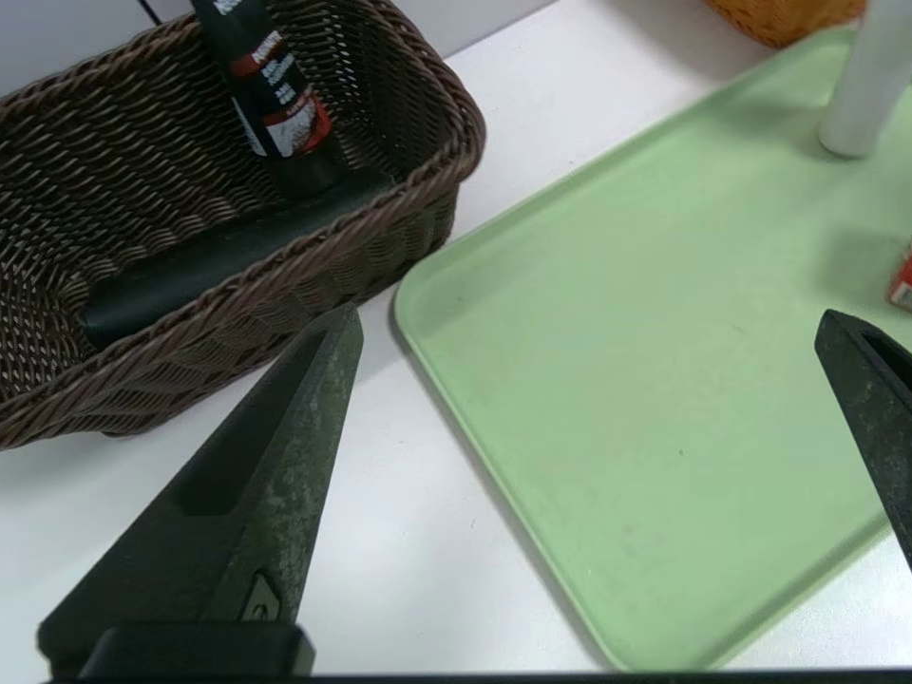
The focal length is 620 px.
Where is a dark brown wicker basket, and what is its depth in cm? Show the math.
Location: (100, 164)
Endpoints: (102, 55), (245, 370)
Span in pixels = sqrt((245 - 102)^2 + (370 - 55)^2) = 346 px
Real span ≈ 19.3 cm
Depth = focal length * real span / span in pixels = 620 * 19.3 / 346 = 34.6 cm
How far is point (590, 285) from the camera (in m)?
0.369
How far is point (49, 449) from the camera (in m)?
0.362
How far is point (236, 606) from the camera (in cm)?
6.9
